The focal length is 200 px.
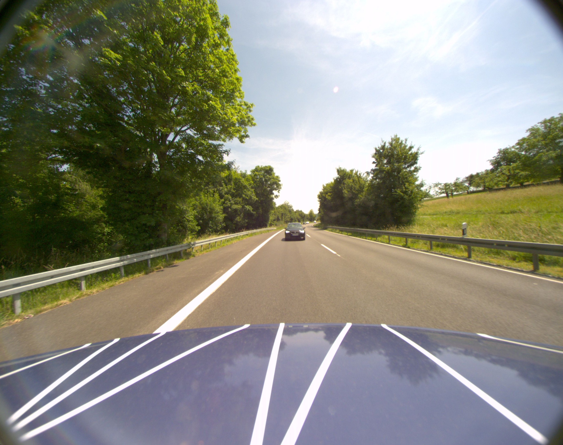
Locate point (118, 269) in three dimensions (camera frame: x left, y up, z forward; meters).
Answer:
(5.36, -1.45, 6.47)

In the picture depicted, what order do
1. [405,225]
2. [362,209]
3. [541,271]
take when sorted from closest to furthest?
[541,271], [405,225], [362,209]

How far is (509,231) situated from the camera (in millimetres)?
9996

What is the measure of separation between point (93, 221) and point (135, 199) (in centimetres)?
892

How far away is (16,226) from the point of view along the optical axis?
1017 centimetres

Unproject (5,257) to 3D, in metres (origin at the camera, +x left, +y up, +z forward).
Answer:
(12.90, -1.52, 9.21)

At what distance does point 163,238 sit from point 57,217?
17.4ft

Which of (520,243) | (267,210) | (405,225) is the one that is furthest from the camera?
(267,210)

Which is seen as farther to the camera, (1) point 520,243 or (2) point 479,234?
(2) point 479,234

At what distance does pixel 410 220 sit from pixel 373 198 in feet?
19.0

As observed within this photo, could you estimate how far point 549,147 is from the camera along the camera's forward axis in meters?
35.8

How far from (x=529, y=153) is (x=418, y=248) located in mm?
44695

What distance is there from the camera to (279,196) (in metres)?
44.7

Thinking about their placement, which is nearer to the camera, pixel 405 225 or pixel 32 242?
pixel 32 242

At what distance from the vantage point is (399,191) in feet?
62.9

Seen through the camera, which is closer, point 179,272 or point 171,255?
point 179,272

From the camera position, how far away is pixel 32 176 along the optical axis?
1113cm

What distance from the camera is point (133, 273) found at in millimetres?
7126

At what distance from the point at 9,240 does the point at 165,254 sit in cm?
765

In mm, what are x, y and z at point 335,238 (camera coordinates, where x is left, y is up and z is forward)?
(-5165, -1391, 19287)

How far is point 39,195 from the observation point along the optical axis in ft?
32.9

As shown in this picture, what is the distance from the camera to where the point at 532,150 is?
35.3 m

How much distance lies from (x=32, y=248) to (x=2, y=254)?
2.95 feet
